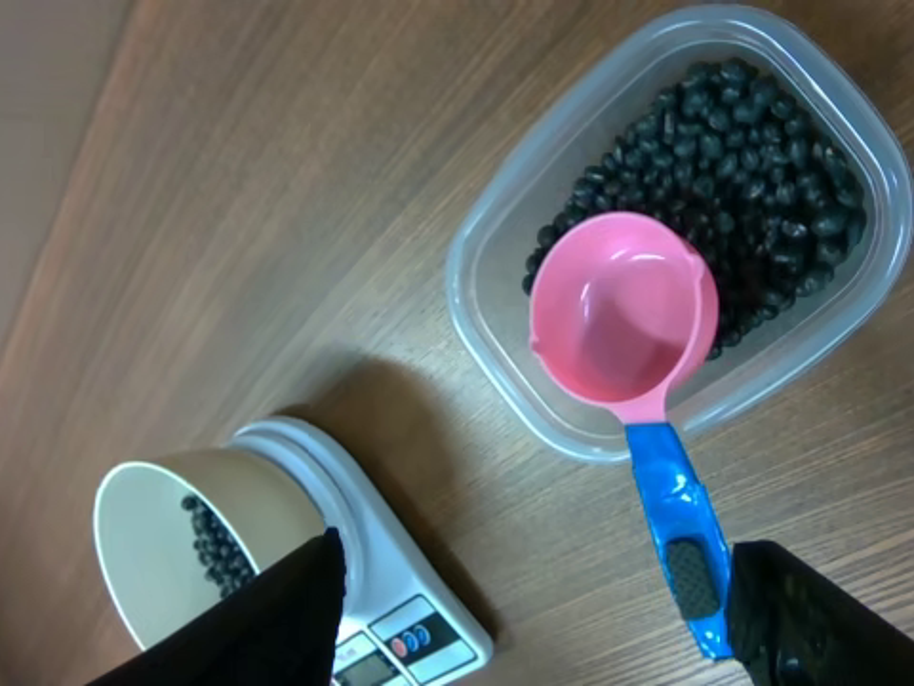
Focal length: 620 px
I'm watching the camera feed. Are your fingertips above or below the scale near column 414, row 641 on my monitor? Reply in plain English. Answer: The fingertips appear above the scale near column 414, row 641 in the frame.
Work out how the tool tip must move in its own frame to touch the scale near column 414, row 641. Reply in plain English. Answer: Go 0.087 meters to the left, 0.273 meters down and 0.211 meters forward.
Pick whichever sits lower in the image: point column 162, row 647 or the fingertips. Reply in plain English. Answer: Point column 162, row 647 is lower in the image.
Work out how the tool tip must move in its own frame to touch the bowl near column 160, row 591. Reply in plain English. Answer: Go 0.262 meters to the left, 0.254 meters down and 0.232 meters forward.
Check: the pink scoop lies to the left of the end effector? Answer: no
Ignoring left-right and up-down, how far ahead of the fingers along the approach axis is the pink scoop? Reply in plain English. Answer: 0.175 meters forward.
